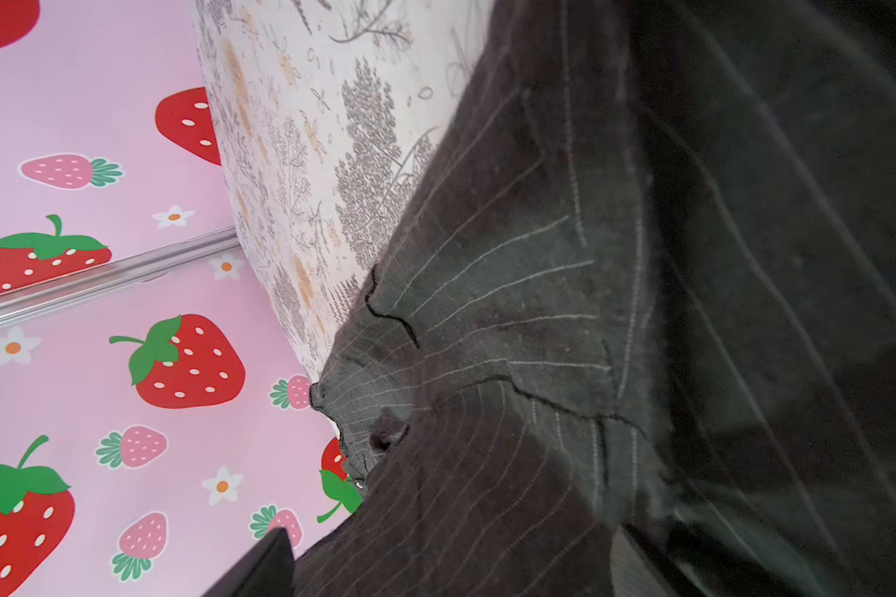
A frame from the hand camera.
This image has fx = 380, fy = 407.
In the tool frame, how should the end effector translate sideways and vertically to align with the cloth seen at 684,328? 4.9 centimeters to the right, 5.3 centimeters up
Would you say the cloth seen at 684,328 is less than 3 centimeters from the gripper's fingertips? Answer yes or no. no
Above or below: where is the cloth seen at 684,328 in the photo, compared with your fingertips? above
